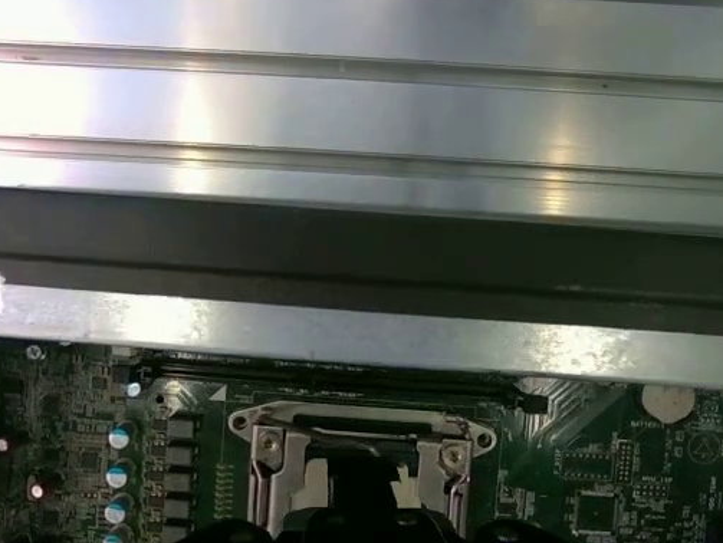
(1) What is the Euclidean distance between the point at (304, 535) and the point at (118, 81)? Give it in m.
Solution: around 0.218 meters
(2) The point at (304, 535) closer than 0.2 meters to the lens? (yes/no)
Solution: yes
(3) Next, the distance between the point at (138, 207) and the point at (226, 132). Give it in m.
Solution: around 0.195 meters
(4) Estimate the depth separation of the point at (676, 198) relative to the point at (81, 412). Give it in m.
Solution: around 0.042 meters
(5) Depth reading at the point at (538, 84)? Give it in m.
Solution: around 0.256 meters
